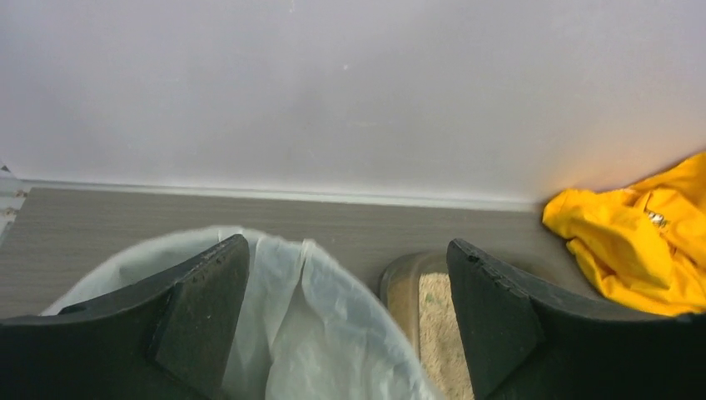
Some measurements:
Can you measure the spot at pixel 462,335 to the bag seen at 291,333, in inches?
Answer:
That's roughly 5.9 inches.
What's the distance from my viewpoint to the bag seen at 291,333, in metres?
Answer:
Roughly 0.247 metres.
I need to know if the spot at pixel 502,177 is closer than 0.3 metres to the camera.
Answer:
No.
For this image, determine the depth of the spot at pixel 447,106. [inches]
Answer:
18.9 inches or so.
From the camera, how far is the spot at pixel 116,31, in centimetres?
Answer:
35.8 centimetres, roughly.
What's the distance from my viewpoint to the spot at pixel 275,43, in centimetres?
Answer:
Approximately 38.6 centimetres.
